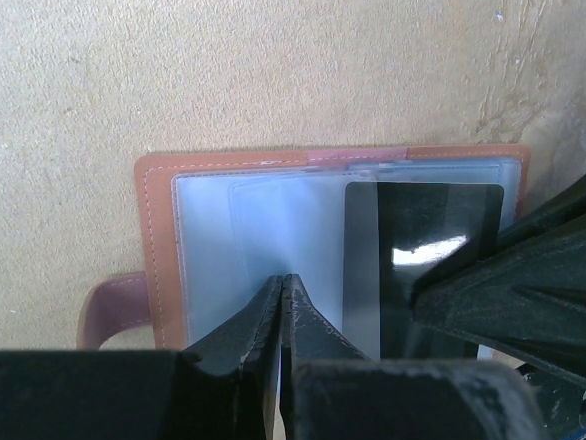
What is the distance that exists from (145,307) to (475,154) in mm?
146

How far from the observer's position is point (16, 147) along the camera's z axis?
0.395ft

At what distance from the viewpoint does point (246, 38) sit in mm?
129

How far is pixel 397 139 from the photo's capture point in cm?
15.3

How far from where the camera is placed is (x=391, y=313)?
0.160 meters

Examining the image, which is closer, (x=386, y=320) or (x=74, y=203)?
(x=74, y=203)

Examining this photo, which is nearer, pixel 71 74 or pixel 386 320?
pixel 71 74

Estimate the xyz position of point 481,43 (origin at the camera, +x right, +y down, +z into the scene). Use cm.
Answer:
(7.5, -7.0, 15.1)

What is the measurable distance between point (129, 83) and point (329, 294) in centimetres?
10.5

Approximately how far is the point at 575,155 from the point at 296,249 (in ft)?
0.466

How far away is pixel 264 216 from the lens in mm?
144

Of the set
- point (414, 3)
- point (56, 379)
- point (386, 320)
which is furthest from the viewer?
point (386, 320)

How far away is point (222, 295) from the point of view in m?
0.146

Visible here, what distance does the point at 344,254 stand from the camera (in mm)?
156

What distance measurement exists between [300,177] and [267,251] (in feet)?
0.099

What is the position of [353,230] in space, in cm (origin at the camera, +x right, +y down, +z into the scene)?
(2.4, 0.4, 15.3)

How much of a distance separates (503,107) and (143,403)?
17.7 cm

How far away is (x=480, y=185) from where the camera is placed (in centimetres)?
15.9

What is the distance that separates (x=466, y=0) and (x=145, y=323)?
0.171 m

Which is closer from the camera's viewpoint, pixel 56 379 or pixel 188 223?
pixel 56 379

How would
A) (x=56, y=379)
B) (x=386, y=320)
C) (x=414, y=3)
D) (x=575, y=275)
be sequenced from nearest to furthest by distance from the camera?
(x=56, y=379) → (x=575, y=275) → (x=414, y=3) → (x=386, y=320)

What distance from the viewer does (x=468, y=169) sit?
0.535 ft

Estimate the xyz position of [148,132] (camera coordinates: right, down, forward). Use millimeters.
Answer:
(-48, -29, 129)
